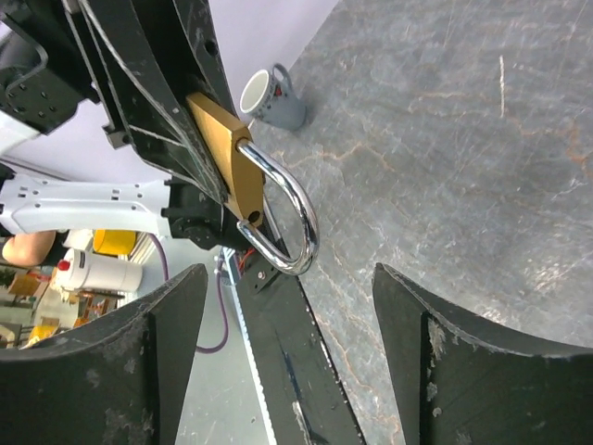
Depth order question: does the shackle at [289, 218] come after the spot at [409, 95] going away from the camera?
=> yes
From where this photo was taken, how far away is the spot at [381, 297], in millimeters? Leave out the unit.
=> 137
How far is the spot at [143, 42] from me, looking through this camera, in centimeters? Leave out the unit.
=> 18.3
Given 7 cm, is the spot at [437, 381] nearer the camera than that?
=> no
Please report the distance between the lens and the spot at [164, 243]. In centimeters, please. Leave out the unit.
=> 85.1
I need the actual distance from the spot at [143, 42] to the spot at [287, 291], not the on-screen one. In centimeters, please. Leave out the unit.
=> 35.6
